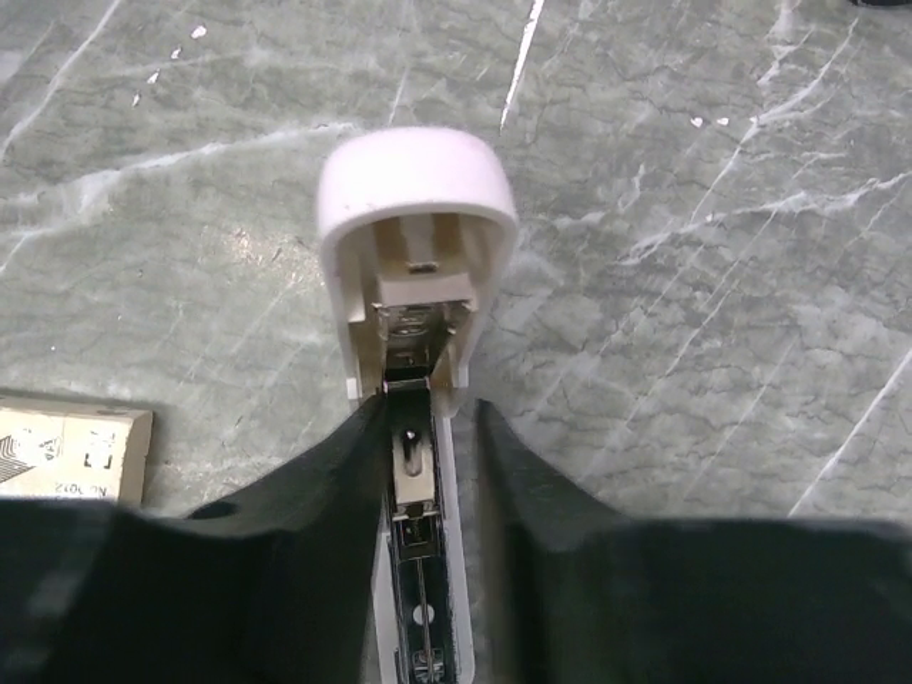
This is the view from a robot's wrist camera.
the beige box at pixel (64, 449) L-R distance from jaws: 0.10 m to the left
